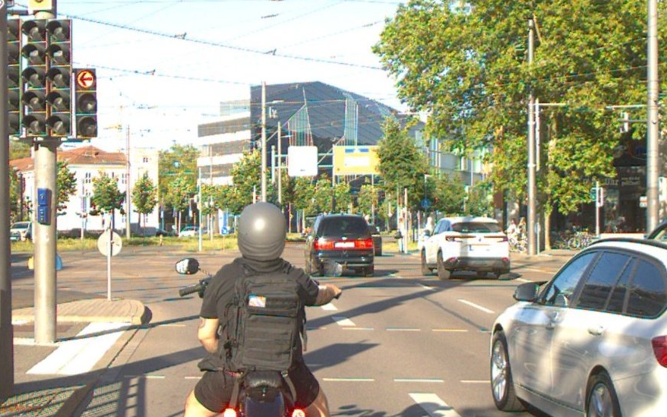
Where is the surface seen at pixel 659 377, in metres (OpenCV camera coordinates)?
(1.81, 0.89, 6.95)

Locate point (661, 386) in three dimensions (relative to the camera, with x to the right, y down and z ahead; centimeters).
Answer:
(181, 94, 689)

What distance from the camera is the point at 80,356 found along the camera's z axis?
13.4 metres

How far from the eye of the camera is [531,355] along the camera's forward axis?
31.6ft

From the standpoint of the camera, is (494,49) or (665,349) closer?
(665,349)

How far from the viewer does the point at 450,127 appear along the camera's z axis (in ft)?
230

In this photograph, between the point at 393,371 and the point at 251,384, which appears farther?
the point at 393,371

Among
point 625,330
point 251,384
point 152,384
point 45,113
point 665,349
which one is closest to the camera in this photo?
point 251,384

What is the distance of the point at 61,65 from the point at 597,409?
8.68 meters

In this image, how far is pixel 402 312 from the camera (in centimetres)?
2071

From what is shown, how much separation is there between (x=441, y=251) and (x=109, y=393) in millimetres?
22738

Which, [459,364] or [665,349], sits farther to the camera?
[459,364]

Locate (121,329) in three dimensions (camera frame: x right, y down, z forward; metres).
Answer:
(-2.94, 1.60, 16.86)

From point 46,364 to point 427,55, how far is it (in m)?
57.3

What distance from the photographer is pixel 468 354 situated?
14.8 metres

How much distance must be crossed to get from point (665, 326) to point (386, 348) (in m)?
8.19

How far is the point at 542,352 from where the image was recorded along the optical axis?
9276 mm

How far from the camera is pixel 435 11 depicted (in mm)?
67641

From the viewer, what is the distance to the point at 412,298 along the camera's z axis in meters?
24.2

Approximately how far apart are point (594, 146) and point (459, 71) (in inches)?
324

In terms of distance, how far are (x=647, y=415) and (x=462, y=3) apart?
65.5m

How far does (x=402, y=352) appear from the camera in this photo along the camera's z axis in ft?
48.4

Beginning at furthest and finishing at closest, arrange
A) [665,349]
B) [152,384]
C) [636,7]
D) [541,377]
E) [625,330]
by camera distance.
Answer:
[636,7]
[152,384]
[541,377]
[625,330]
[665,349]
